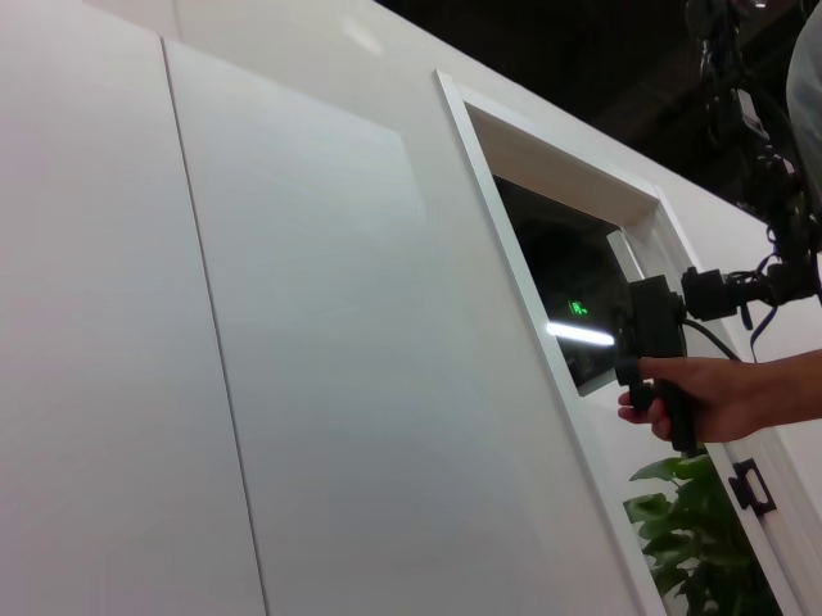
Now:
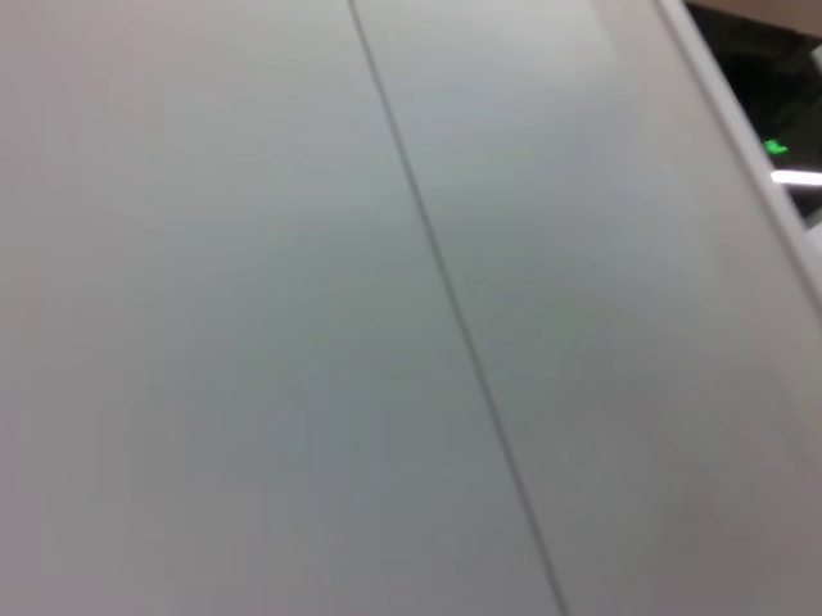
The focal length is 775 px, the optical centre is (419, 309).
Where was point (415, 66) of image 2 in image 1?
[237, 202]
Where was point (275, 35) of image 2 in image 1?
[96, 153]
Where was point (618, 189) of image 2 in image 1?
[417, 341]
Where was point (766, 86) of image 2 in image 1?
[574, 254]
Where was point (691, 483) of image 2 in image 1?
out of view
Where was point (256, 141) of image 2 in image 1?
[53, 254]
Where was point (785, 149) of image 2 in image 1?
[585, 311]
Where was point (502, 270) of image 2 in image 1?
[294, 409]
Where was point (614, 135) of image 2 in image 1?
[420, 291]
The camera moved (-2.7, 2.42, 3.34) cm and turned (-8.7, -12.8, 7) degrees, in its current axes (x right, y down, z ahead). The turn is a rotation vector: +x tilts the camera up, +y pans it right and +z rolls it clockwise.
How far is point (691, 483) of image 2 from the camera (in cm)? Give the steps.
Same point in image 1: out of view, so can't triangulate
Depth ≈ 84.6 cm
